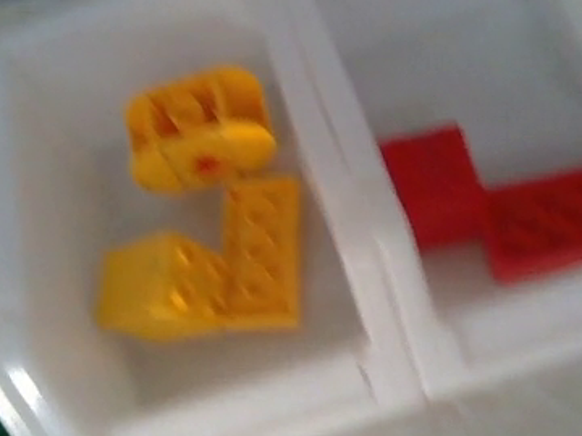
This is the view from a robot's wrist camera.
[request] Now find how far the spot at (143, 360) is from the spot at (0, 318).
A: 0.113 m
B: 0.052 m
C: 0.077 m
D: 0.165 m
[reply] C: 0.077 m
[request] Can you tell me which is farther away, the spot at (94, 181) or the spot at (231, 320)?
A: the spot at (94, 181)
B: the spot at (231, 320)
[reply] A: the spot at (94, 181)
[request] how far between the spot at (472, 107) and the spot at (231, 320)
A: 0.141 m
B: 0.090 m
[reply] A: 0.141 m
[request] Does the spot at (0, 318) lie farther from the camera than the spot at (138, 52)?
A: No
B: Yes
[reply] A: No
